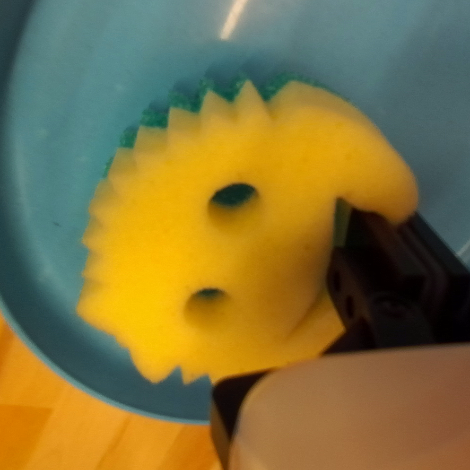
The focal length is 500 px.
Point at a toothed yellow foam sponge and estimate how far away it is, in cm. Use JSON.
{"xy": [209, 234], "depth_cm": 14.4}
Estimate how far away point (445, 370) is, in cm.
7.5
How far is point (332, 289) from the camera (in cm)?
14.9
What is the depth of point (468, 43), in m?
0.186
